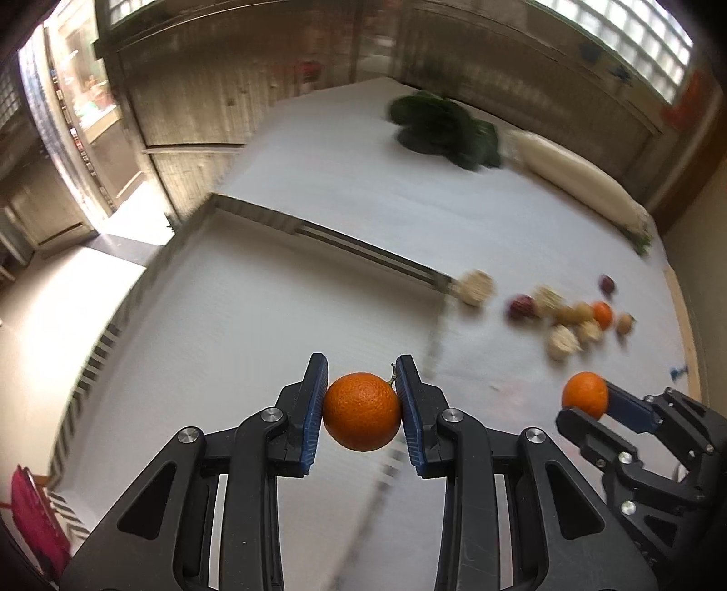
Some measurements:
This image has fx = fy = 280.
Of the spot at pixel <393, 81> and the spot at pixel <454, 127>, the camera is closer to the spot at pixel <454, 127>.
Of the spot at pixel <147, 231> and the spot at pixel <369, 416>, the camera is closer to the spot at pixel <369, 416>.
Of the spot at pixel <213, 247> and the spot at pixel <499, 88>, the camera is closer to the spot at pixel <213, 247>.
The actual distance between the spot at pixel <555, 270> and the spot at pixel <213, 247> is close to 350 millimetres.
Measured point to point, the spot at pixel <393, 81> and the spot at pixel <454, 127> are 228 millimetres apart.
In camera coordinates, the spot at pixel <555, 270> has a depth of 256 millimetres.
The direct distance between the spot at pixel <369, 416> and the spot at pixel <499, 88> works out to 609 millimetres.
